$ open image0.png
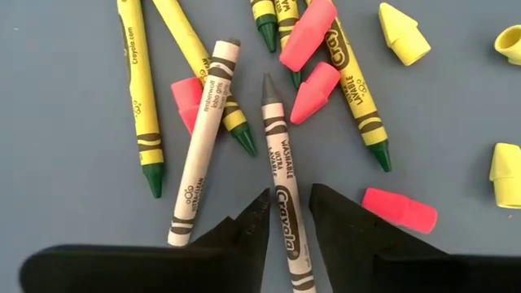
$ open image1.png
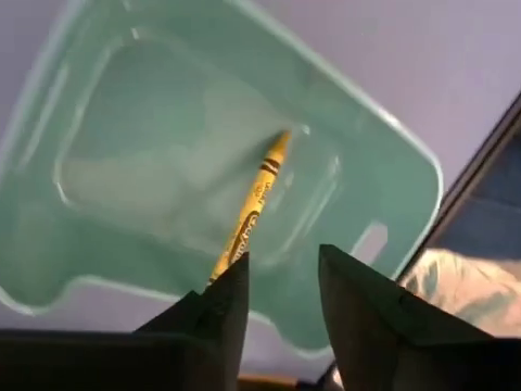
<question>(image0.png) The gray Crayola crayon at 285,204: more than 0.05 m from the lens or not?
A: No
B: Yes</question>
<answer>B: Yes</answer>
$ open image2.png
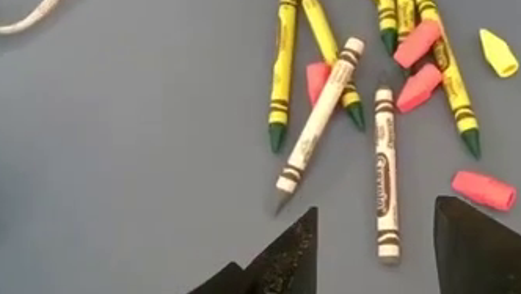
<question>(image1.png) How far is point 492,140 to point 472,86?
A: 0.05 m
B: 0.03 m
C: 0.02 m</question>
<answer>A: 0.05 m</answer>
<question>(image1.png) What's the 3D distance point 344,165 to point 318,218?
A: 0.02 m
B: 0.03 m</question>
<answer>B: 0.03 m</answer>
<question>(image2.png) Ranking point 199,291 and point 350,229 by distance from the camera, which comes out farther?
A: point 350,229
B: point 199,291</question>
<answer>A: point 350,229</answer>
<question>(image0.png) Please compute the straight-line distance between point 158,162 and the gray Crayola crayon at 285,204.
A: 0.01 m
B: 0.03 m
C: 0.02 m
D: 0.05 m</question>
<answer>D: 0.05 m</answer>
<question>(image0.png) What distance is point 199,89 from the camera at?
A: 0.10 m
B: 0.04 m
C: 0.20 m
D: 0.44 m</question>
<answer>A: 0.10 m</answer>
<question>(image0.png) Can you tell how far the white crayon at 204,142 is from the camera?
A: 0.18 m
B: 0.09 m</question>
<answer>B: 0.09 m</answer>
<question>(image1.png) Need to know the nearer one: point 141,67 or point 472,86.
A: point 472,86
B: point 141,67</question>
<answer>B: point 141,67</answer>
